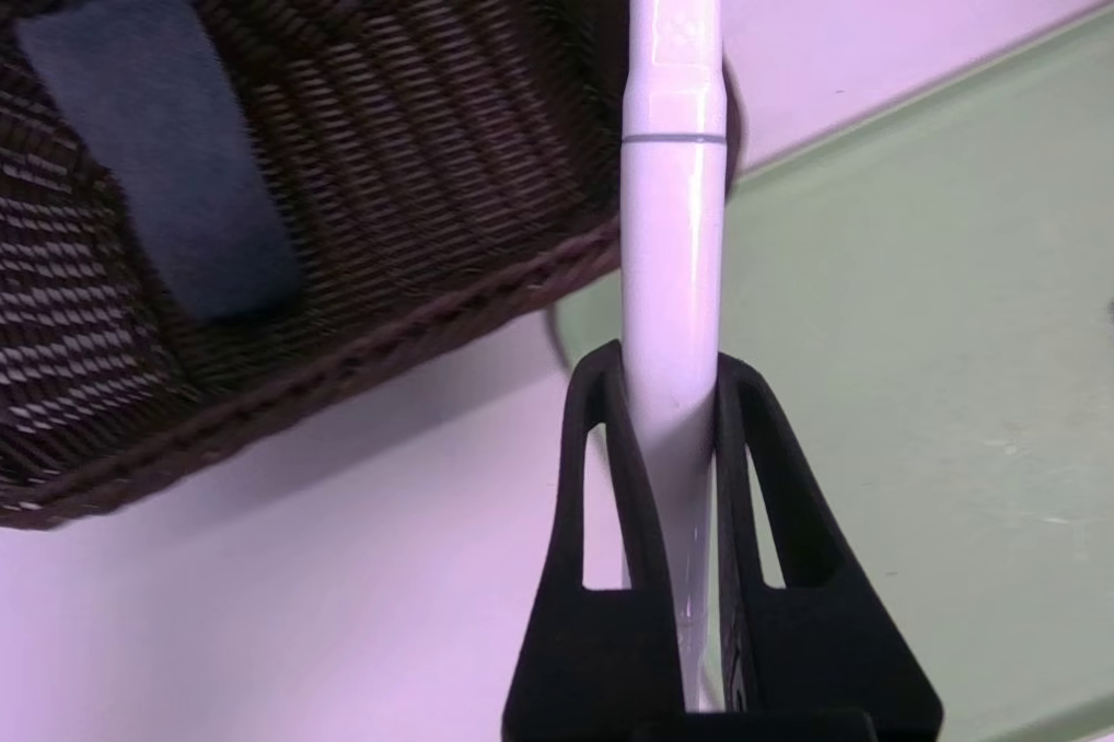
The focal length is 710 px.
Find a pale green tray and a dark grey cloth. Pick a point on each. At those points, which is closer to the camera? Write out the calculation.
Pale green tray: at (1095, 176), depth ≈ 29.5 cm
Dark grey cloth: at (123, 58), depth ≈ 25.0 cm
Compare the depths: 25.0 < 29.5
Closer to the camera: dark grey cloth
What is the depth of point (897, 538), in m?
0.301
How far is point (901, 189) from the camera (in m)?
0.304
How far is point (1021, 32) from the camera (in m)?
0.301
